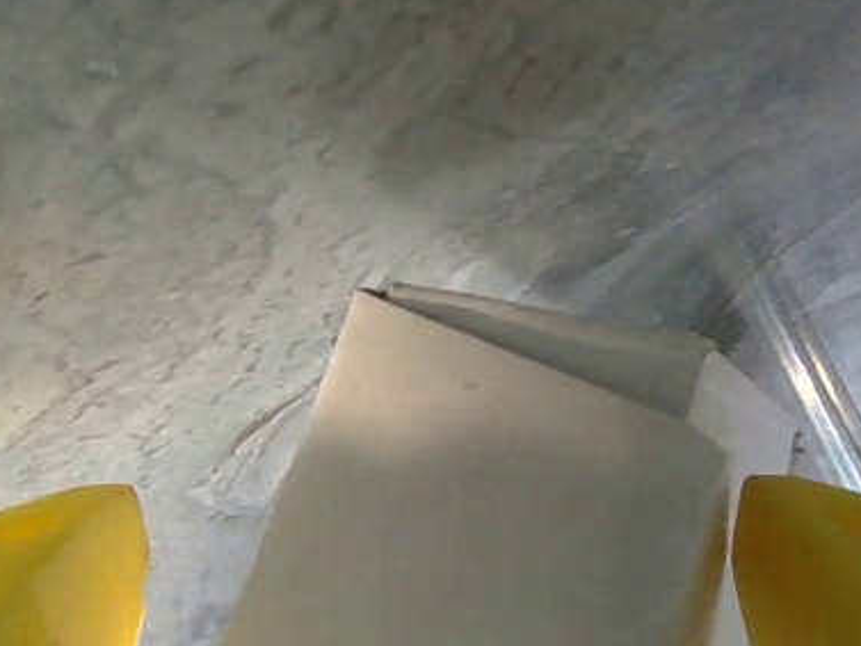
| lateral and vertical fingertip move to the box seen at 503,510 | 0.6 cm to the right / 1.0 cm up. |
